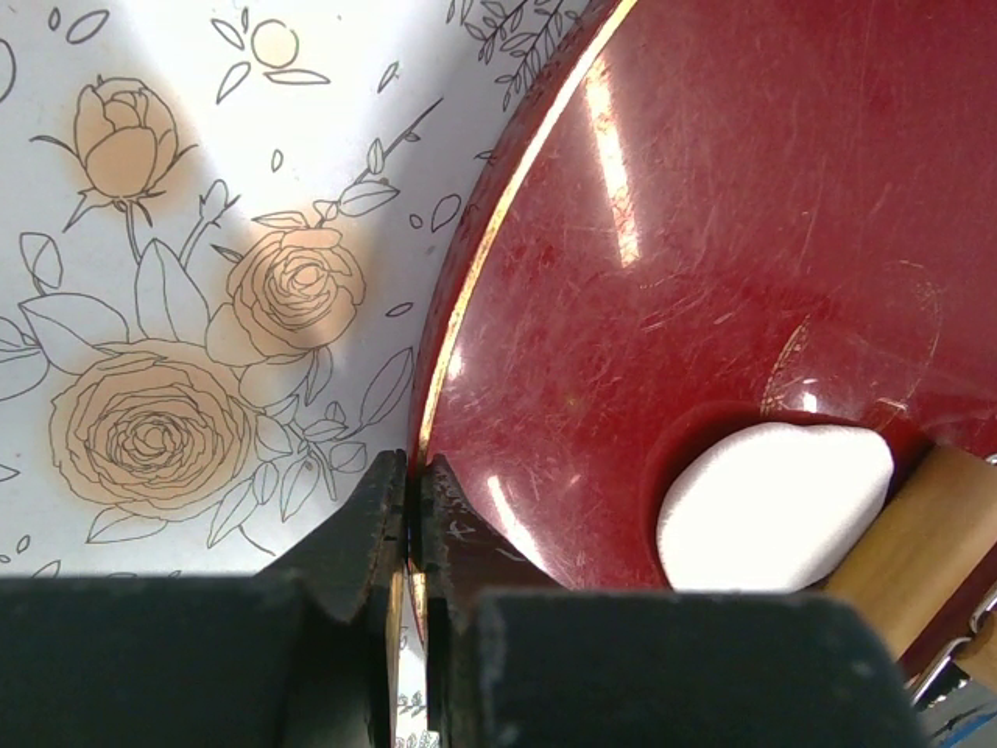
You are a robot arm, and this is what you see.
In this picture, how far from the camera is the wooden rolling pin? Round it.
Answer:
About 21 cm from the camera.
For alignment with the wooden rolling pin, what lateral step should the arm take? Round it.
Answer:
It comes to 18 cm right.
